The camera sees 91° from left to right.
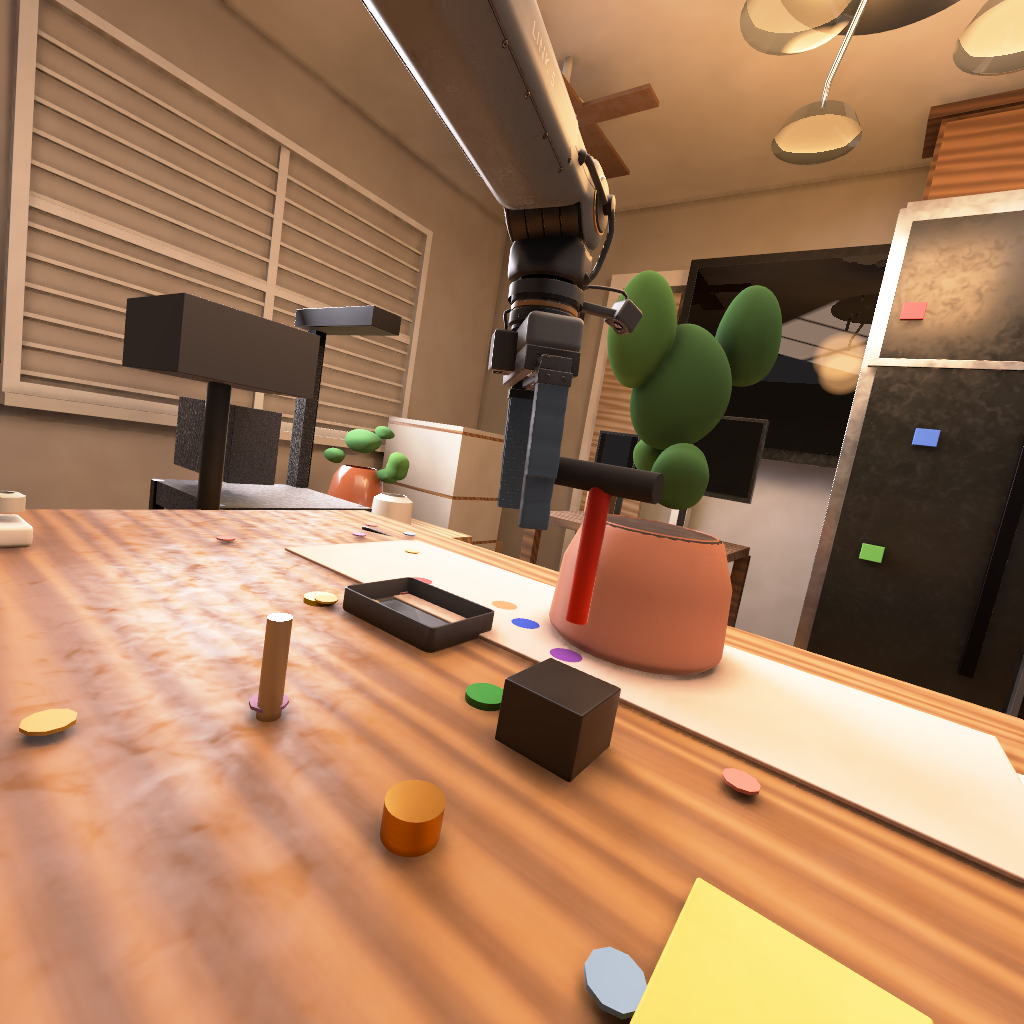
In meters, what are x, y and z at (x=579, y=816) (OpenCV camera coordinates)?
(0.051, 0.229, 0.376)

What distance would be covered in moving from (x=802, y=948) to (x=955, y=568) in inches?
81.04

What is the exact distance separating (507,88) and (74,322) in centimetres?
269.5

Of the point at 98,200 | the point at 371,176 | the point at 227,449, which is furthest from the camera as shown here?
the point at 371,176

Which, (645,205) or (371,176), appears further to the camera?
(645,205)

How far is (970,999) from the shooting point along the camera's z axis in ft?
0.927

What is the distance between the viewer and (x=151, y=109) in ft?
7.243

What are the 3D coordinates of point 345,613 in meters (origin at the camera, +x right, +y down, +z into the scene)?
(-0.233, 0.142, 0.700)

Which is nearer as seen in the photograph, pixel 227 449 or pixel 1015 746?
pixel 1015 746

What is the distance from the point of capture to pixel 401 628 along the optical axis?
63.6 centimetres

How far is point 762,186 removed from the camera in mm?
3039

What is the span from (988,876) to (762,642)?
1.703ft

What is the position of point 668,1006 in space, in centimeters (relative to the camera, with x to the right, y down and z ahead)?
(7.5, 23.7, 24.0)

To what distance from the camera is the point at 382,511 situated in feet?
7.412

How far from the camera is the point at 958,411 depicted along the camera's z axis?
1.775m

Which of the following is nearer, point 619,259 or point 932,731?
point 932,731

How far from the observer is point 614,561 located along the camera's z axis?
2.168 feet

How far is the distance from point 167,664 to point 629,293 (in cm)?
70.7

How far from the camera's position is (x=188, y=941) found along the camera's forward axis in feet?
0.801

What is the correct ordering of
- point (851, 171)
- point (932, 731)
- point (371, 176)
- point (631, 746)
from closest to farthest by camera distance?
point (631, 746), point (932, 731), point (851, 171), point (371, 176)

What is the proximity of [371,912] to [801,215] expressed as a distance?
3780 mm

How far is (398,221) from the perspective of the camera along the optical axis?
333.2 cm

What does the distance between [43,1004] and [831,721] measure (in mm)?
697
